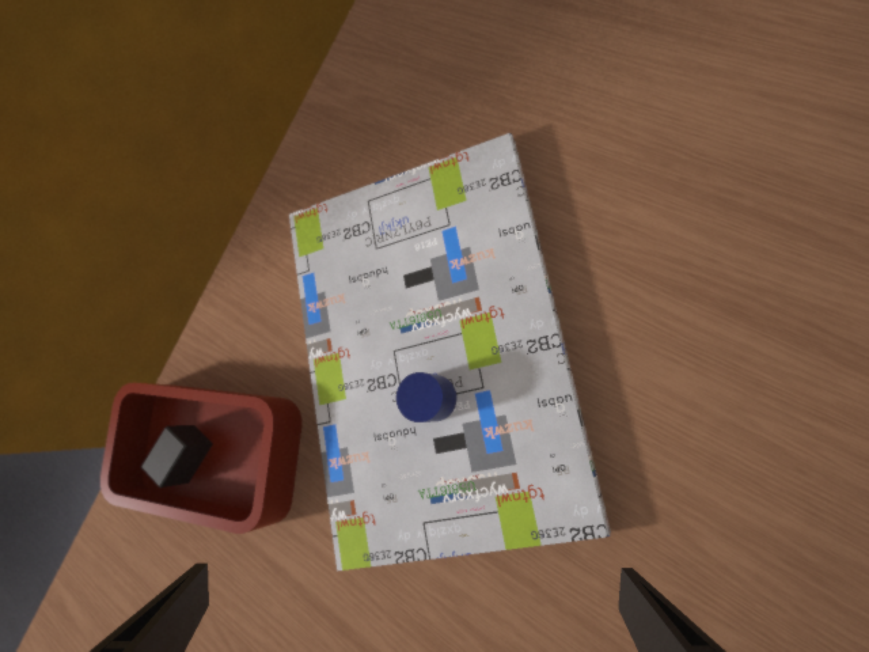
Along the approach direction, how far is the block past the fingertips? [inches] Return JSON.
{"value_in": 9.9}
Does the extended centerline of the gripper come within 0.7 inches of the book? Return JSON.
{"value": false}
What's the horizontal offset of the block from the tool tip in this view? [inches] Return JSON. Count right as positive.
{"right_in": -6.6}
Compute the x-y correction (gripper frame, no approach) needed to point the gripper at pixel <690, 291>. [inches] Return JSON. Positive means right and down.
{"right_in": 6.0, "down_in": -2.0}
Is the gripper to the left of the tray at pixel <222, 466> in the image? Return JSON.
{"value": false}
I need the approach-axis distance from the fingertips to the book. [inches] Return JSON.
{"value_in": 8.7}
